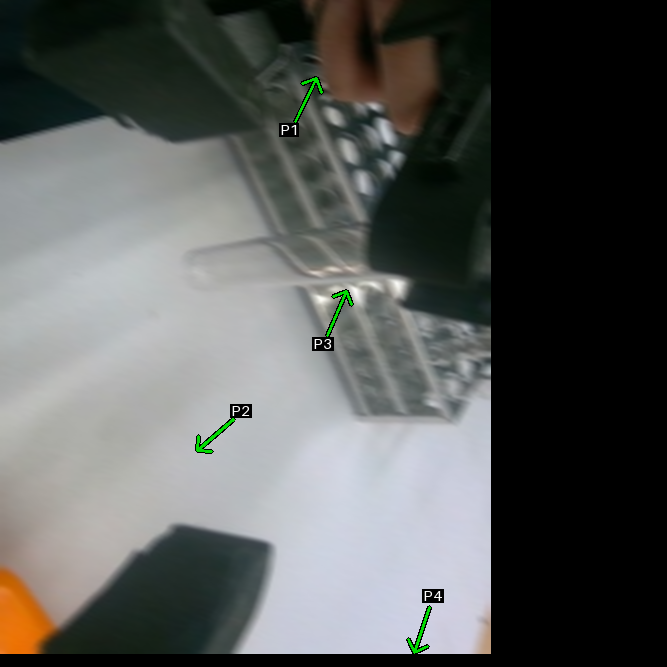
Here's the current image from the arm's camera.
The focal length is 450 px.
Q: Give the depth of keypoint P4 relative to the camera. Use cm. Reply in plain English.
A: That's 33.8 cm.
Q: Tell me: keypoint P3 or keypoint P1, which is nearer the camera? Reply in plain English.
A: The nearer one is keypoint P1.
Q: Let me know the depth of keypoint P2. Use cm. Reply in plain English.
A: 24.3 cm.
